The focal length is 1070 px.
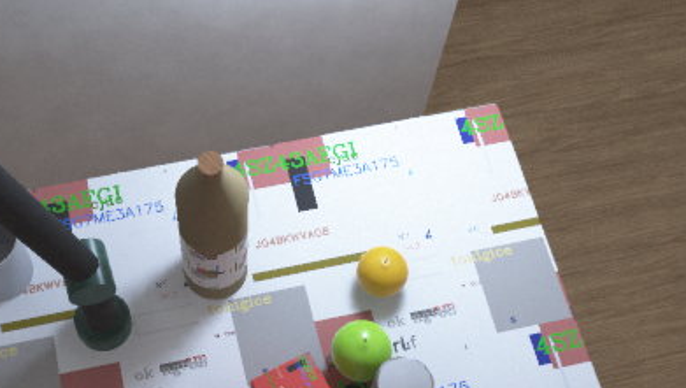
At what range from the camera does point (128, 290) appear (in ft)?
4.76

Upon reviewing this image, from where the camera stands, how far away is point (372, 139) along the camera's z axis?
1592 millimetres

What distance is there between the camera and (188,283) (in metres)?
1.45

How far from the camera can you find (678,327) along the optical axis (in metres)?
2.50

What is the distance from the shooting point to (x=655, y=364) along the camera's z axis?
2.46 meters

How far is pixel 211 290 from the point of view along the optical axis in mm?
1426

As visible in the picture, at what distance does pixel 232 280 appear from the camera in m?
1.41

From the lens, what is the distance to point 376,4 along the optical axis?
1.71 meters

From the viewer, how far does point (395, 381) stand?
1313 mm
